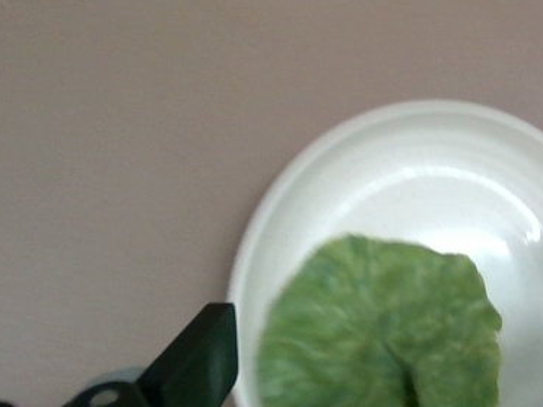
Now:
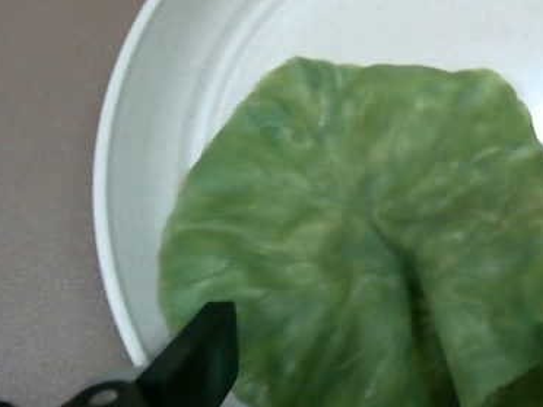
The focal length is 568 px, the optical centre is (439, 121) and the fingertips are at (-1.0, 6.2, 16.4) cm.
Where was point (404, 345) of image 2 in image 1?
out of view
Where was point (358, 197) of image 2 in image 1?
[377, 327]
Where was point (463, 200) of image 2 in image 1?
[441, 333]
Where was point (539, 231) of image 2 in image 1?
[486, 356]
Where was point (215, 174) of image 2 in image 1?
[289, 305]
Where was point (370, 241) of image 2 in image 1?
[383, 355]
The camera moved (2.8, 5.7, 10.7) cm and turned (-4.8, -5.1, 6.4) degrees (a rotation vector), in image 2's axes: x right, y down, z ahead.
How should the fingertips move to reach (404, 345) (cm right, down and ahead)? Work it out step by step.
In image 1: out of view, so can't triangulate
Depth by eye ≈ 14.8 cm
Right of the camera = (x − centre x) × depth / focal length = (404 − 439) × 14.8 / 568 = -0.9 cm
Down from the camera = (y − centre y) × depth / focal length = (345 − 121) × 14.8 / 568 = 5.8 cm
Offset = (right, down, depth) − fingertips = (-0.9, 5.8, 14.8) − (-1.0, 6.2, 16.4) = (0.1, -0.4, -1.6) cm
Between the fingers? yes
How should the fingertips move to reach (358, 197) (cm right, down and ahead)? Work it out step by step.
In image 1: (377, 327)
Lens distortion: small
Corrected for the turn = (377, 327) rotated by (4.8, 5.1, -6.4) degrees = (449, 277)
Shift in x = 449 − 358 = 91 px
Pixels from centre = 449 − 439 = 10 px
Depth = (focal length × move right − pixels from centre × move ahead) / shift = (568 × 2.8 − 10 × 10.7) / 91 = (1590.4 − 107) / 91 = 1483.4 / 91 = 16.3 cm
Right of the camera = (x − centre x) × depth / focal length = (358 − 439) × 16.3 / 568 = -2.3 cm
Down from the camera = (y − centre y) × depth / focal length = (197 − 121) × 16.3 / 568 = 2.2 cm
Offset = (right, down, depth) − fingertips = (-2.3, 2.2, 16.3) − (-1.0, 6.2, 16.4) = (-1.3, -4.0, -0.1) cm
Between the fingers? no
